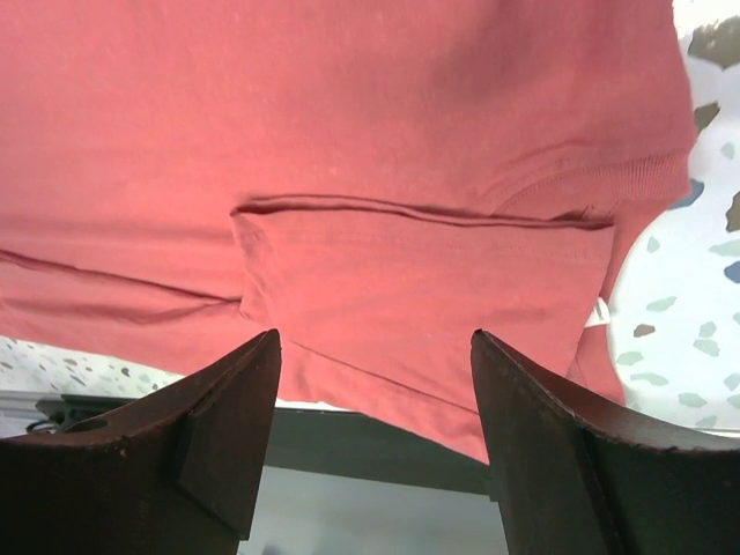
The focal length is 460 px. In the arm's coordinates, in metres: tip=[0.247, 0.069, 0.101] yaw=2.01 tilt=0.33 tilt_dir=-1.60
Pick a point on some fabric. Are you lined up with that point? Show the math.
Fabric: pixel (378, 179)
Going straight down, the gripper lands at: (435, 194)
Offset right in the picture ≈ -0.029 m
Offset up in the picture ≈ 0.002 m
Picture right, in the arm's axes = (cos(yaw), sin(yaw)) = (cos(2.01), sin(2.01)) = (-0.425, 0.905)
Picture up, in the arm's axes = (-sin(yaw), cos(yaw)) = (-0.905, -0.425)
Move = offset right × picture right + offset up × picture up = -0.029 × (-0.425, 0.905) + 0.002 × (-0.905, -0.425) = (0.011, -0.027) m
New position = tip + move = (0.247, 0.069) + (0.011, -0.027) = (0.258, 0.042) m
Length of the move = √(0.011² + (-0.027)²) = 0.029 m
Lined up (within 0.02 m)? 0.029 ≥ 0.02, so no
